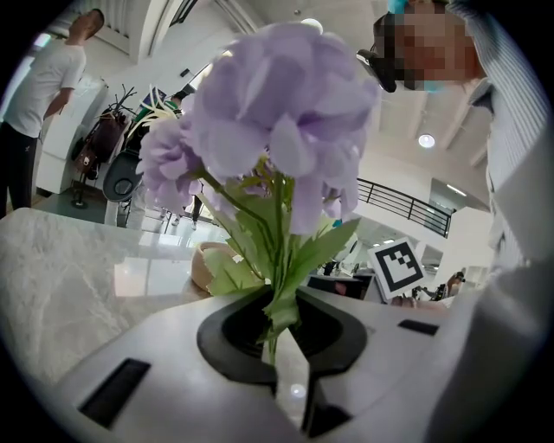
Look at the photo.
Is the camera closer to the surface at <212, 206> than to the surface at <310, 279>?
yes
Tell me the distance from the viewpoint to the surface at <226, 119>. A rough figure will do. Spell it out.
five centimetres
distance camera the surface at <181, 144>
A rough figure will do. Spell it out.
six centimetres
Which object has the greater depth, the surface at <215, 287> or the surface at <221, 301>?
the surface at <215, 287>
